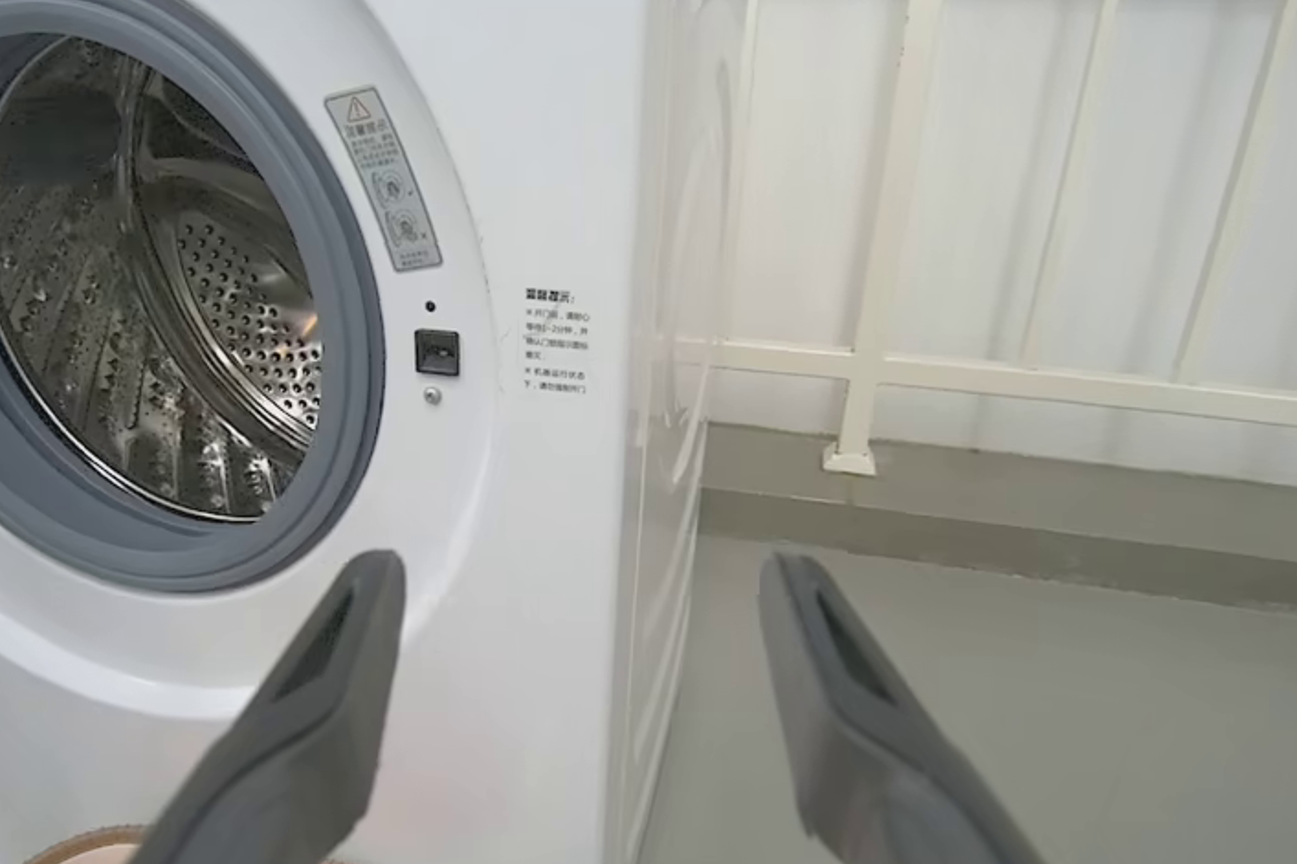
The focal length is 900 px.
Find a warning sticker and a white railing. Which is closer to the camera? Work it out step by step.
Warning sticker: pixel (378, 155), depth: about 40.5 cm
White railing: pixel (868, 365), depth: about 129.0 cm
Compare the depths: 40.5 < 129.0
Answer: warning sticker
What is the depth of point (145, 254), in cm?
85.7
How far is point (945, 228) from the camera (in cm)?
132.5
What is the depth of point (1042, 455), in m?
1.416
